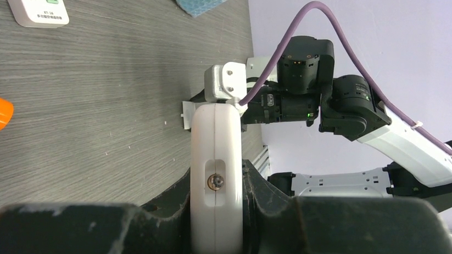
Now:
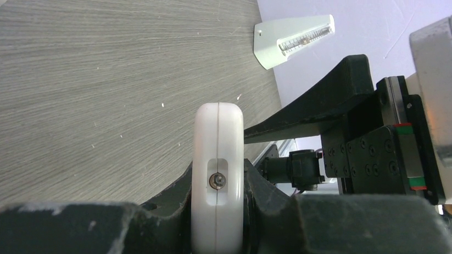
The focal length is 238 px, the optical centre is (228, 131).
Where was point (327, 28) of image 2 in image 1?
hidden
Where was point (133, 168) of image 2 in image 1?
[134, 176]
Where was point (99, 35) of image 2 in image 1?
[124, 57]
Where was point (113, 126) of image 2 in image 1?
[124, 137]
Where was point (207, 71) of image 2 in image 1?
hidden
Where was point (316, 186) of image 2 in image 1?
hidden
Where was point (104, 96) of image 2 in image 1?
[120, 110]
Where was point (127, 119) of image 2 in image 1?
[136, 133]
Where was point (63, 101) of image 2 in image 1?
[89, 111]
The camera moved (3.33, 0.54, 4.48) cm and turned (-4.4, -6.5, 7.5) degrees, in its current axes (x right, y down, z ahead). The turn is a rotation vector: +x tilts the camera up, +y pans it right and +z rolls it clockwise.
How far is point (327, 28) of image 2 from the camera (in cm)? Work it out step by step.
Match in image 1: hidden, so can't triangulate
Depth ~ 57.7 cm
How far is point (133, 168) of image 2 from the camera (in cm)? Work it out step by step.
Match in image 1: (134, 176)
Lens distortion: small
Without the rotation = (134, 176) rotated by (4.4, 6.5, -7.5) degrees = (170, 166)
Parallax in x = 170 - 133 = 37 px
Pixels from centre = 170 - 228 = -58 px
Depth = (focal length * move right - pixels from centre * move ahead) / parallax = (238 * 3.33 - (-58) * 4.48) / 37 = (792.54 - (-259.84)) / 37 = 1052.38 / 37 = 28.4 cm
